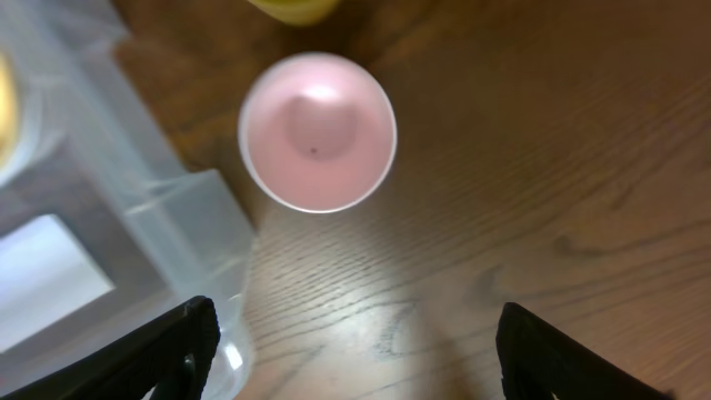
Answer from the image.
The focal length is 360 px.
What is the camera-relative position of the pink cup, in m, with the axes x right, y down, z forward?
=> (-0.025, -0.057, 0.254)
